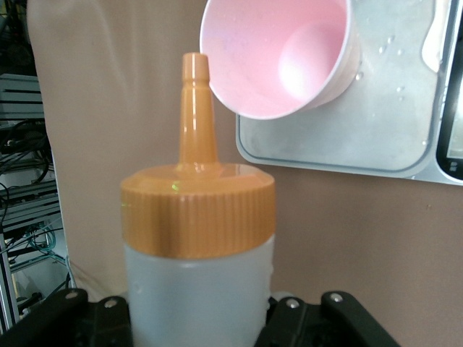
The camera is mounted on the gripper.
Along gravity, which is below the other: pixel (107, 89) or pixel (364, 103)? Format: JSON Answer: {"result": "pixel (107, 89)"}
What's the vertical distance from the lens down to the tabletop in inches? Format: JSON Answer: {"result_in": 9.8}
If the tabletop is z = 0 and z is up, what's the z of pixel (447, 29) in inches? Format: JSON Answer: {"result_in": 1.3}
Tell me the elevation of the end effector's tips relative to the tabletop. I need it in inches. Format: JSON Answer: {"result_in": 5.2}
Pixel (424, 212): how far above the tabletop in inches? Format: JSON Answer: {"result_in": 0.0}
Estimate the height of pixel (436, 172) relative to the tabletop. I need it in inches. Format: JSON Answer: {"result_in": 0.8}
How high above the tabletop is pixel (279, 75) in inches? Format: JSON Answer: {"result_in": 1.7}
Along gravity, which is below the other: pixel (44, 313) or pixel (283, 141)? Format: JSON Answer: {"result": "pixel (283, 141)"}
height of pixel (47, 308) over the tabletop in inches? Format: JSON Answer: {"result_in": 8.5}
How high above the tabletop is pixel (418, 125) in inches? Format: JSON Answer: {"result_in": 1.4}
